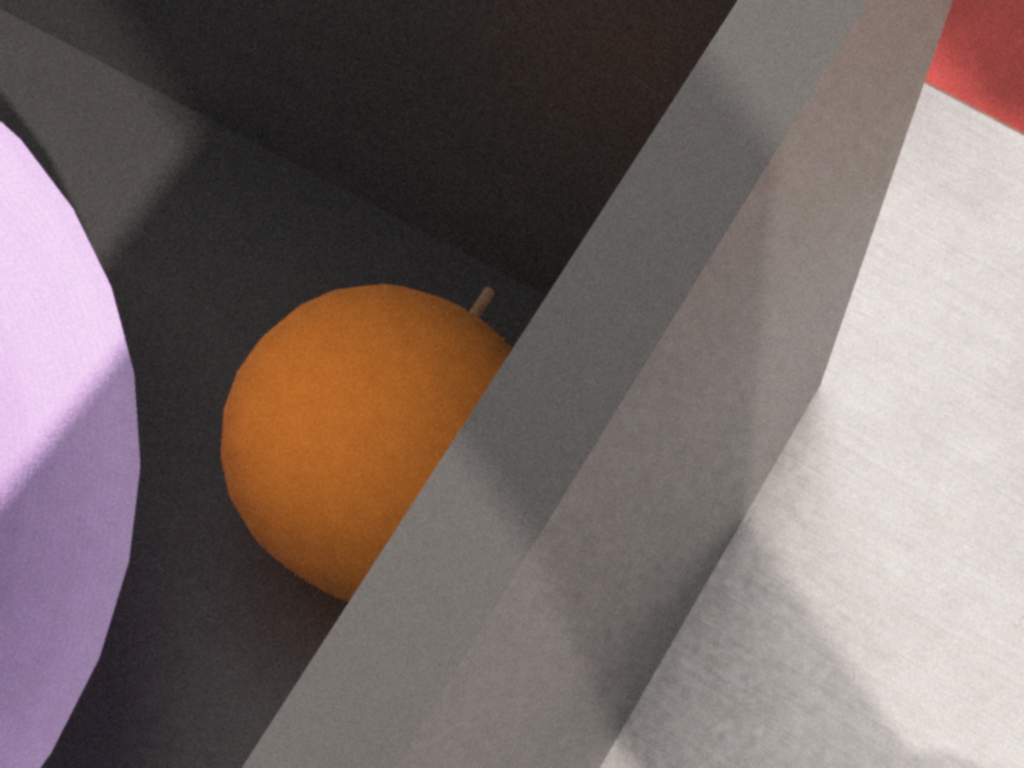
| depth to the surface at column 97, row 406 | 395 millimeters |
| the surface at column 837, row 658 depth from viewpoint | 445 millimeters |
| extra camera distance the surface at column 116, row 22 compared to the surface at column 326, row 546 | 77 millimeters |
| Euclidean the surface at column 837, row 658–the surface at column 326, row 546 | 117 millimeters |
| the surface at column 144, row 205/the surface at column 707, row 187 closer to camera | the surface at column 707, row 187 |
